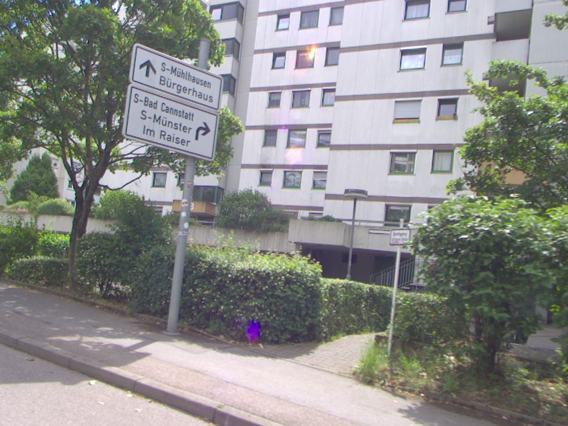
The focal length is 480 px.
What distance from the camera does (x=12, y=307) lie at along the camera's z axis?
7597mm

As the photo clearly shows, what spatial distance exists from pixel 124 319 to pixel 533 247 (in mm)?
6013

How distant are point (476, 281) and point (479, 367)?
39.3 inches

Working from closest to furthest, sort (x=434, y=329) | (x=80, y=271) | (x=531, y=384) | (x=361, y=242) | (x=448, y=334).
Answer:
(x=531, y=384), (x=434, y=329), (x=448, y=334), (x=80, y=271), (x=361, y=242)

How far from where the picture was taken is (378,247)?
22.0 m

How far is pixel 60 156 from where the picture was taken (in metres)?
12.9

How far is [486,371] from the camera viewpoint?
18.9 ft

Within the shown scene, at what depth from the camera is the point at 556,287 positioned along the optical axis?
16.2 feet

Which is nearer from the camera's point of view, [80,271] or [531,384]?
[531,384]

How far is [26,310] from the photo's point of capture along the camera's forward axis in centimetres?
740

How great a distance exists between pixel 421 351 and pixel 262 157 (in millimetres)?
29003

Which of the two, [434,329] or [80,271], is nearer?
[434,329]

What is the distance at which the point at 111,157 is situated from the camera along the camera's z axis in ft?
36.9

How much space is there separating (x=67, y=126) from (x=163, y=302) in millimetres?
4824

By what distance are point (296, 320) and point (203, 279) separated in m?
1.64

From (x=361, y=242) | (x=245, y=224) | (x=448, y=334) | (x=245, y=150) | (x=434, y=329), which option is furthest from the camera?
(x=245, y=150)

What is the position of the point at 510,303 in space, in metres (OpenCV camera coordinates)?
(2.49, 0.96, 5.39)

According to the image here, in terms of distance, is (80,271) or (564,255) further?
(80,271)

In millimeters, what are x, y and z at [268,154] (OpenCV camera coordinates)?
(-1141, -3941, 34671)

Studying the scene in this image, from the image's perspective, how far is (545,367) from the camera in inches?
240

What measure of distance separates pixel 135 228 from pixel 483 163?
7157 millimetres

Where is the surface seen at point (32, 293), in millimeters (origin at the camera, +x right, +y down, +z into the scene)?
(-5086, 1562, 9315)

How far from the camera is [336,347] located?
7645 mm
